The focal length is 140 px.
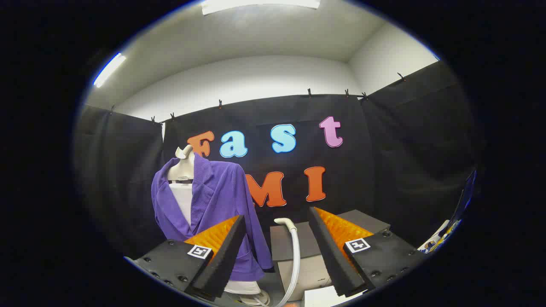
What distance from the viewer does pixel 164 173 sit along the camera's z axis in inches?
16.62

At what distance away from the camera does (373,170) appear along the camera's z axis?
1.058m

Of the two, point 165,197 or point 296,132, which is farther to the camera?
point 296,132

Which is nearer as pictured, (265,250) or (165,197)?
(165,197)

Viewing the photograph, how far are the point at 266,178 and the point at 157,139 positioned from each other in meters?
1.253

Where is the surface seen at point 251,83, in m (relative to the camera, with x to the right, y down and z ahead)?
(-0.329, -1.161, 1.597)

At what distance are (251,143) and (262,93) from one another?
958mm

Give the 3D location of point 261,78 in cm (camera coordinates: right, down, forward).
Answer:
(-20.3, -128.2, 161.5)

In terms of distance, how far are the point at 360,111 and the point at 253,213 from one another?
53.52 inches

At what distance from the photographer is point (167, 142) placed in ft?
3.646

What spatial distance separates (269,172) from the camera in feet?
3.529

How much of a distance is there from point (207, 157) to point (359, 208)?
144.7 cm

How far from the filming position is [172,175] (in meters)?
0.433

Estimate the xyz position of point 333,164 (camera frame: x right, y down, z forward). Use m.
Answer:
(0.465, 0.048, 1.076)

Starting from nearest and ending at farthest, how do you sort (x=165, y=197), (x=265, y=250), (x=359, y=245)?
(x=359, y=245)
(x=165, y=197)
(x=265, y=250)

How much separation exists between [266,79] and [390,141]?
170.6 centimetres

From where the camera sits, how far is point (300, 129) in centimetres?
109.7

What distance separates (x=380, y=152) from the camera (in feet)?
3.332

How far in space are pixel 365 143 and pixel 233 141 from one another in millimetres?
1167

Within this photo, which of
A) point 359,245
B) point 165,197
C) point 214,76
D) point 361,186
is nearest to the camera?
point 359,245

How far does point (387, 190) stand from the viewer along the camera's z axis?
918mm

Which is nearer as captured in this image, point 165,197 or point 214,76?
point 165,197

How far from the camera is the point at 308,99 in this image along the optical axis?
44.91 inches
